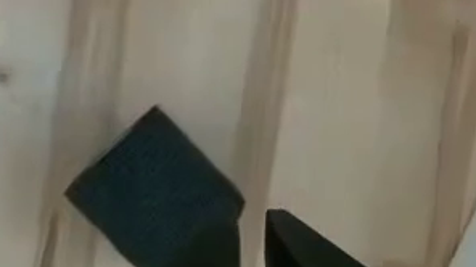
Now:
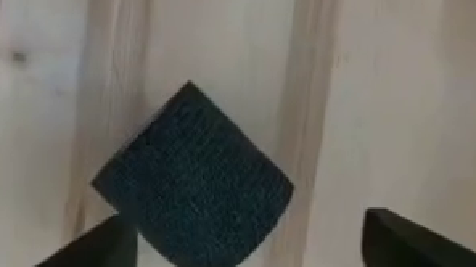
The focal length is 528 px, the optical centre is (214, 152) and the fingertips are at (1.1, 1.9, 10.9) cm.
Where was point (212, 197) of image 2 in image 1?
[171, 209]
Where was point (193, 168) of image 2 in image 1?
[155, 183]
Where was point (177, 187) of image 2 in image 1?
[141, 200]
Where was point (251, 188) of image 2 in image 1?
[206, 202]
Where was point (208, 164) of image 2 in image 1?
[168, 180]
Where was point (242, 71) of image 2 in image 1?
[204, 95]
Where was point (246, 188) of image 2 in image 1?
[202, 202]
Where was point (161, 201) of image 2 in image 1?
[127, 212]
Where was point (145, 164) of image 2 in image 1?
[113, 178]
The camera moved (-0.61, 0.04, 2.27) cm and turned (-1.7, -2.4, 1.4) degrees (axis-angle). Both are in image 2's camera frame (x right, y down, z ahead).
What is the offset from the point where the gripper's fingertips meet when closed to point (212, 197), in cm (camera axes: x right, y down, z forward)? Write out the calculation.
In image 1: (171, 209)
Lens distortion: small, but the parallax is too slight for a reliable depth
Estimated depth ≈ 16.8 cm
Right of the camera = (x - centre x) × depth / focal length = (212 - 214) × 16.8 / 528 = -0.1 cm
Down from the camera = (y - centre y) × depth / focal length = (197 - 152) × 16.8 / 528 = 1.4 cm
From the fingertips = (right, down, depth) - fingertips = (-0.1, 1.4, 16.8) - (1.1, 1.9, 10.9) = (-1.2, -0.5, 5.9) cm
If I closed now, would that point be between the fingertips? no
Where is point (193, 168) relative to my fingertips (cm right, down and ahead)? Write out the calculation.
In image 1: (155, 183)
Lens distortion: small
With the camera's turn undone = (155, 183) rotated by (1.7, 2.4, -1.4) degrees = (178, 168)
Disparity in x = 178 - 193 = -15 px
Pixels from centre = 178 - 214 = -36 px
Depth = (focal length × move right - pixels from centre × move ahead) / disparity = (528 × (-0.61) - (-36) × 2.27) / (-15) = (-322.08 - (-81.72)) / (-15) = -240.36 / (-15) = 16.0 cm
Right of the camera = (x - centre x) × depth / focal length = (193 - 214) × 16.0 / 528 = -0.6 cm
Down from the camera = (y - centre y) × depth / focal length = (168 - 152) × 16.0 / 528 = 0.5 cm
From the fingertips = (right, down, depth) - fingertips = (-0.6, 0.5, 16.0) - (1.1, 1.9, 10.9) = (-1.7, -1.4, 5.1) cm
If I closed now, would that point be between the fingertips? no
